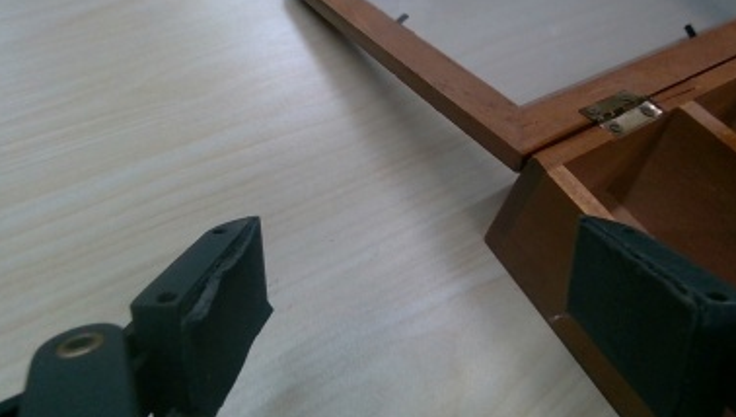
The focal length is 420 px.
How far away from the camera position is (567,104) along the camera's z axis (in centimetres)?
14.4

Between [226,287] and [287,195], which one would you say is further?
[287,195]

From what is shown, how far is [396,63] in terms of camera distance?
0.560ft

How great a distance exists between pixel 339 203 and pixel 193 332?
0.112 metres

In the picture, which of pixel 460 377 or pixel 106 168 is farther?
pixel 106 168

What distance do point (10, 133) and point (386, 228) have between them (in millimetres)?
168

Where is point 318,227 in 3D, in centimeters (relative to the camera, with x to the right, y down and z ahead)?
(-1.9, 0.7, 16.7)

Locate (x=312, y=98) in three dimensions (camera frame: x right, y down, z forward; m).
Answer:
(-0.027, -0.053, 0.206)

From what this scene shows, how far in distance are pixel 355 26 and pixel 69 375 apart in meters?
0.173

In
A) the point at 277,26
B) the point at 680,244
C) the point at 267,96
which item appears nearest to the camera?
the point at 680,244

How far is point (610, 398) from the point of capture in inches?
5.31

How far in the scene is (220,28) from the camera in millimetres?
232

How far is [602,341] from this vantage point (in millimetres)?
84

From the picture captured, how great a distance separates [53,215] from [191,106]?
0.239 feet

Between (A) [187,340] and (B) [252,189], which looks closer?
(A) [187,340]

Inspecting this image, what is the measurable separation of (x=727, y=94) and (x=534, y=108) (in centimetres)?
8.4

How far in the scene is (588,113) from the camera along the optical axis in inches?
5.54

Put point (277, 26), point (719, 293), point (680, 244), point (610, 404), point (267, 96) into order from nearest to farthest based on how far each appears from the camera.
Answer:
point (719, 293) < point (610, 404) < point (680, 244) < point (267, 96) < point (277, 26)

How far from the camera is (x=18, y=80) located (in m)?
0.202

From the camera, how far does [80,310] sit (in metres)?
0.145

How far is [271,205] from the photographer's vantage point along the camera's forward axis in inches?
6.76

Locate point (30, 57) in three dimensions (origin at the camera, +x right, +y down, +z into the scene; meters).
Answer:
(-0.167, -0.075, 0.212)

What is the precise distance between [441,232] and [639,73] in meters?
0.096
